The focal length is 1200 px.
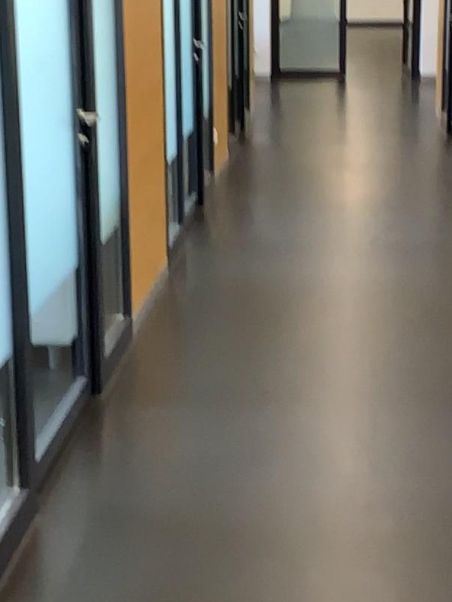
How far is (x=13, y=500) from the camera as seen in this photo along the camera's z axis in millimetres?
3426

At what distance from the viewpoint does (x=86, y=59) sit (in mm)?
4155

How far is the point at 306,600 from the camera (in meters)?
3.00

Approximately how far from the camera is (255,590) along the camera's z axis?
3.05 meters

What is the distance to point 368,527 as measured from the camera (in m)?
3.34

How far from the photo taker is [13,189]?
361cm

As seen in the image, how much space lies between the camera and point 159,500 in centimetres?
355
